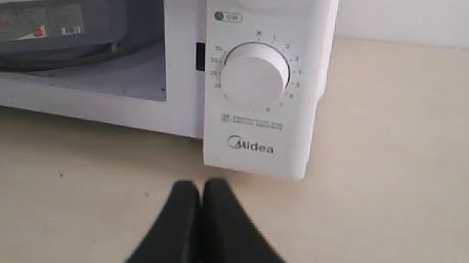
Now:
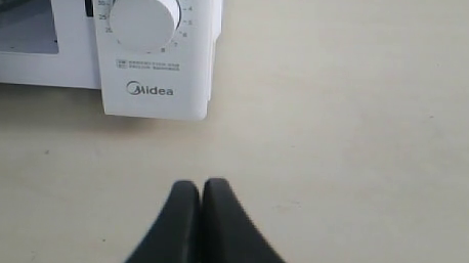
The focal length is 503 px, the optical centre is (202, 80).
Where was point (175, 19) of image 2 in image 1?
[284, 81]
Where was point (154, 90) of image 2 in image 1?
[254, 146]
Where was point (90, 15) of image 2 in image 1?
[200, 69]
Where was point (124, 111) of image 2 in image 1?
[223, 163]
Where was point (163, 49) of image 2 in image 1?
[268, 108]
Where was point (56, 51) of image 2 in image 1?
[163, 99]
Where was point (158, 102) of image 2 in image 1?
[256, 159]
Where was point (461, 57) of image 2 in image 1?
out of view
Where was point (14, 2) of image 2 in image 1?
[127, 50]
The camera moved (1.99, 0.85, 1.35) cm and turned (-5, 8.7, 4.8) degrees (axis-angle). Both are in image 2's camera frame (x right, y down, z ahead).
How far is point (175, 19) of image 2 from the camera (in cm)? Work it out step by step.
In image 1: (284, 81)
Lens distortion: small
Without the rotation = (284, 81) rotated by (5, -8.7, -4.8) degrees = (205, 34)
Shift in x = 205 − 175 = 30 px
Pixels from centre = 205 − 202 = 3 px
Depth = (focal length × move right − pixels from centre × move ahead) ÷ shift = (503 × 1.99 − 3 × 1.35) ÷ 30 = (1000.97 − 4.05) ÷ 30 = 996.92 ÷ 30 = 33.2 cm
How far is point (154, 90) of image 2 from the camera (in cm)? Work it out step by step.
In image 1: (254, 146)
Lens distortion: small
Without the rotation = (254, 146) rotated by (5, -8.7, -4.8) degrees = (181, 100)
Shift in x = 181 − 154 = 27 px
Pixels from centre = 181 − 202 = -21 px
Depth = (focal length × move right − pixels from centre × move ahead) ÷ shift = (503 × 1.99 − (-21) × 1.35) ÷ 27 = (1000.97 − (-28.35)) ÷ 27 = 1029.32 ÷ 27 = 38.1 cm
